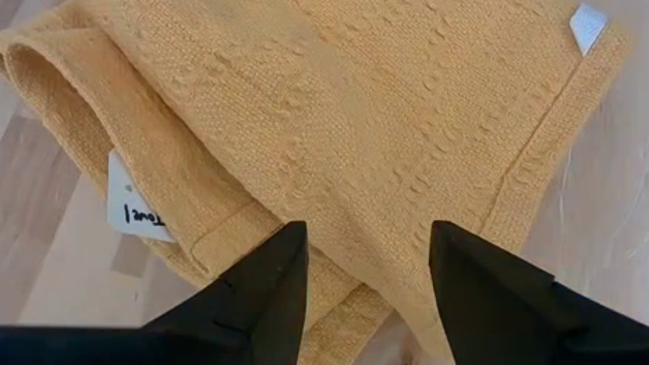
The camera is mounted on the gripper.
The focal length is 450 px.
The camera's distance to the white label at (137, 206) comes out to 16.2 cm.
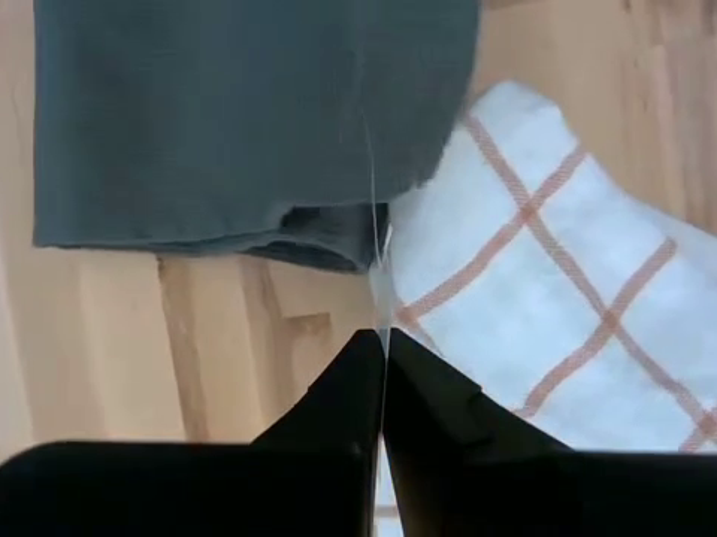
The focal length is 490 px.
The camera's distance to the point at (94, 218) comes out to 22.9 cm.
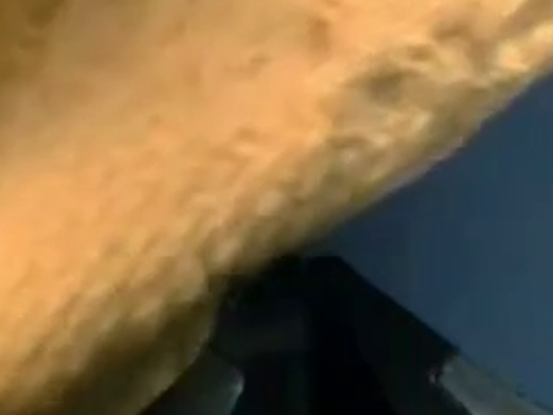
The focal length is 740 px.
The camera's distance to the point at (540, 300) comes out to 13.1 cm.
